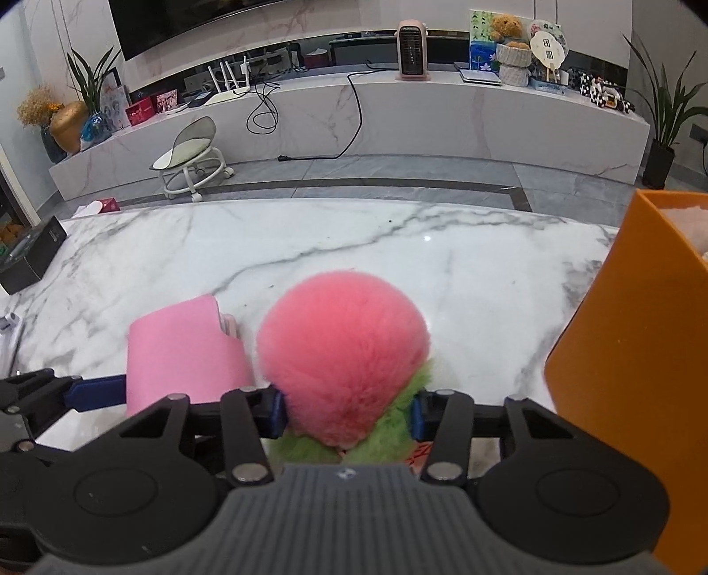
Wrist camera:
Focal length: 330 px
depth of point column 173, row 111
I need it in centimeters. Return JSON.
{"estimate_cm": 129.3}
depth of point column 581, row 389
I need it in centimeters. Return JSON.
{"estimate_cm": 12.3}
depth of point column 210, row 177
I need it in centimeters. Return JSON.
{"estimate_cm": 116.4}
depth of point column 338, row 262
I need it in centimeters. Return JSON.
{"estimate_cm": 24.1}
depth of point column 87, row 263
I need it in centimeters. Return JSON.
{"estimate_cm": 30.4}
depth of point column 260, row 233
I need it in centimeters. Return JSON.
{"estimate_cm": 27.8}
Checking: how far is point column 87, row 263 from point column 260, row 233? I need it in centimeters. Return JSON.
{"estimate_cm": 23.6}
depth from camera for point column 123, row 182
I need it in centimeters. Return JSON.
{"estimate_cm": 153.1}
